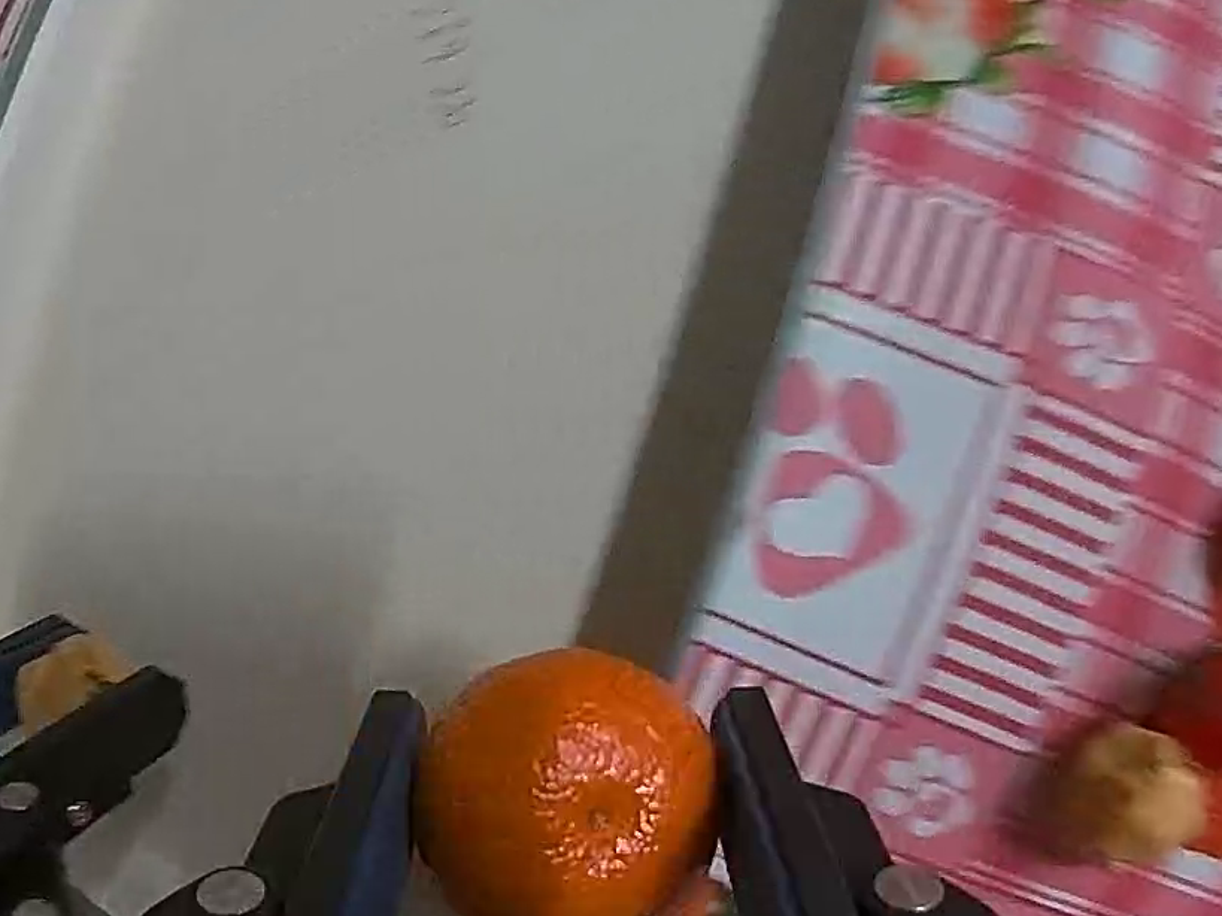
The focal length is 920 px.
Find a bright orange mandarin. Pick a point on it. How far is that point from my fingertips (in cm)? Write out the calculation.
Where the fingertips would meet: at (572, 741), depth: about 12.9 cm
Bright orange mandarin: at (566, 795), depth: about 9.8 cm
Forward = object depth - fingertip depth = 9.8 - 12.9 = -3.1 cm
Right of the fingertips: about -0.1 cm
Down from the fingertips: about -0.2 cm
Distance = sqrt(forward^2 + right^2 + down^2) = sqrt((-3.1)^2 + (-0.1)^2 + (-0.2)^2) = 3.1 cm
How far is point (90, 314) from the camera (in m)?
0.222
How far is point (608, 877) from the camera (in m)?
0.097
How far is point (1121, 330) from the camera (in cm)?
15.3
